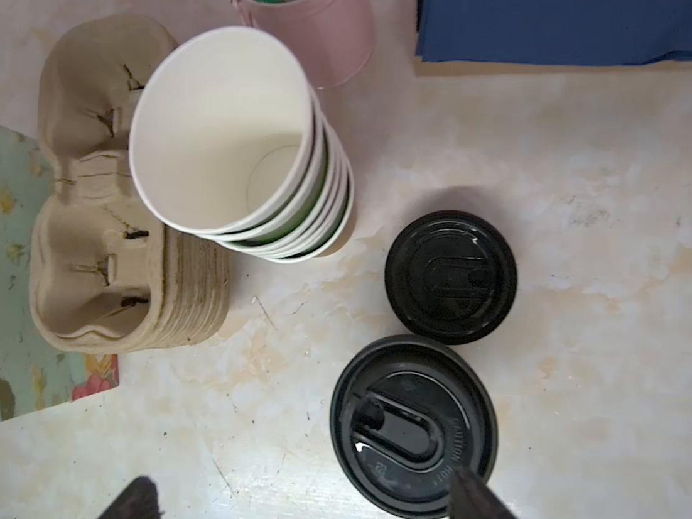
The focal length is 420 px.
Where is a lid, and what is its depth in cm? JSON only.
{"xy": [414, 415], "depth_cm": 22.1}
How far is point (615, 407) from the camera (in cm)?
30.1
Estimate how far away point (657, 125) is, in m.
0.31
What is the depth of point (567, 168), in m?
0.33
